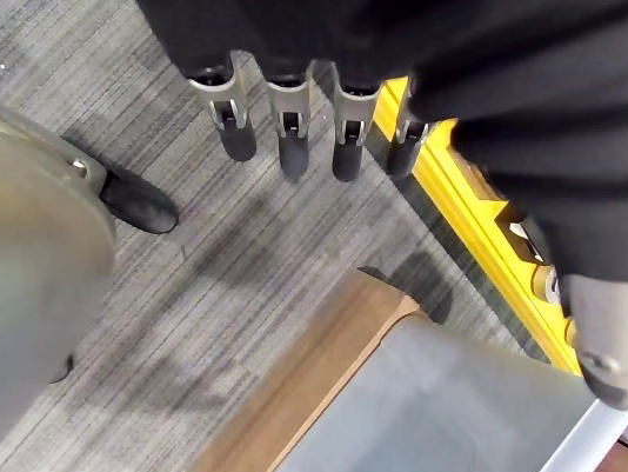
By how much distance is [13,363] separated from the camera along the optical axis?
0.508ft

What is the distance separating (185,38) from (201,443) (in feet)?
2.402

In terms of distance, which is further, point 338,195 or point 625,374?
point 338,195

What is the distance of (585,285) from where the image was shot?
6.4 cm

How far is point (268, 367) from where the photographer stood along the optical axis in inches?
26.77

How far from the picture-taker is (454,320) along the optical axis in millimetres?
847

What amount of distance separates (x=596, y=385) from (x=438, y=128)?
1.478 feet

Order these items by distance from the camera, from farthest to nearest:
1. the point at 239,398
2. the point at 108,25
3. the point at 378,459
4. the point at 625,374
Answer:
1. the point at 239,398
2. the point at 108,25
3. the point at 378,459
4. the point at 625,374

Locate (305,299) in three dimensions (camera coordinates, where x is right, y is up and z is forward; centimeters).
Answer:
(-1.6, -12.1, 68.8)

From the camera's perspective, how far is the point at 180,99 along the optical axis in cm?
57.7

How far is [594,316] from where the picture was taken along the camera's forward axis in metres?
0.067

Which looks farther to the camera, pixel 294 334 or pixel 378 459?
pixel 294 334

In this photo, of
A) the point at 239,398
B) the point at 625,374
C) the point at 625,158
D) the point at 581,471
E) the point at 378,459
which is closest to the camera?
the point at 625,158

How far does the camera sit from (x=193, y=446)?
0.647 meters

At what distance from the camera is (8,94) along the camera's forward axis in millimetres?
517

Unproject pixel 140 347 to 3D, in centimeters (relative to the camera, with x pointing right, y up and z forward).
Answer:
(-28.2, -18.3, 59.7)

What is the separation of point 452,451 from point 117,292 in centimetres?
51.6

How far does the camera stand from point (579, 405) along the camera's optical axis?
298 mm

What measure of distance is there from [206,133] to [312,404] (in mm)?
444

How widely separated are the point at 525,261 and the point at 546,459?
0.340 meters

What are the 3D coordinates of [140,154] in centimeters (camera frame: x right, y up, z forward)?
(-25.3, 11.7, 56.8)

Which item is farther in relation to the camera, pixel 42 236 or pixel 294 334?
pixel 294 334

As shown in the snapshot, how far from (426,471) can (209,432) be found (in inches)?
17.58
